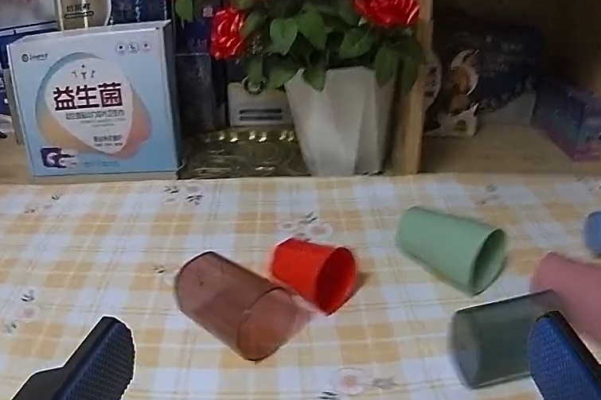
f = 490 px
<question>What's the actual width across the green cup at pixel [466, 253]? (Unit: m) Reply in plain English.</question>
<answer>The green cup at pixel [466, 253] measures 0.064 m across.</answer>
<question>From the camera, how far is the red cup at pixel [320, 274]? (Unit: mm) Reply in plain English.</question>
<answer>Relative to the camera, the red cup at pixel [320, 274] sits at a depth of 464 mm.</answer>
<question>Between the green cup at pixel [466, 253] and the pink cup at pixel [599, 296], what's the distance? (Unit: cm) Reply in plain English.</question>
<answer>Between the green cup at pixel [466, 253] and the pink cup at pixel [599, 296], the distance is 13.7 cm.</answer>
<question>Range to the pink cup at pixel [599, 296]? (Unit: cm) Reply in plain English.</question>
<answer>The depth of the pink cup at pixel [599, 296] is 38.9 cm.</answer>
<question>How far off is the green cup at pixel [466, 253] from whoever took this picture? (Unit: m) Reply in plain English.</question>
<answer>The distance between the lens and the green cup at pixel [466, 253] is 0.456 m.</answer>
